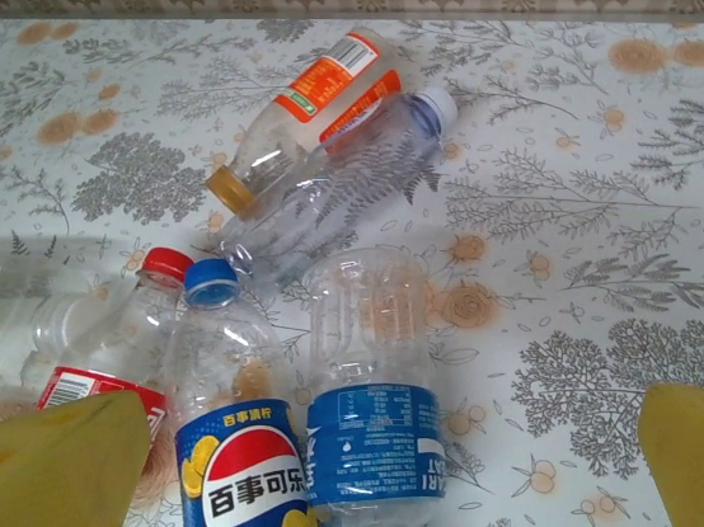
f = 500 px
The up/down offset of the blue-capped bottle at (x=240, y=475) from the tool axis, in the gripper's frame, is 11.7 centimetres down.
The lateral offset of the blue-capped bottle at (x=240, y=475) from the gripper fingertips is 6.4 centimetres to the left.
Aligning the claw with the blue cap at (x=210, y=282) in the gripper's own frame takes 10.2 centimetres to the left and 8.1 centimetres down.
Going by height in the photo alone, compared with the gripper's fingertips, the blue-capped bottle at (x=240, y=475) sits lower.
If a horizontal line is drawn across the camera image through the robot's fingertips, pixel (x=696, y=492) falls below it.
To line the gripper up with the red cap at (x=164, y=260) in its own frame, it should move 13.5 centimetres to the left and 7.7 centimetres down.
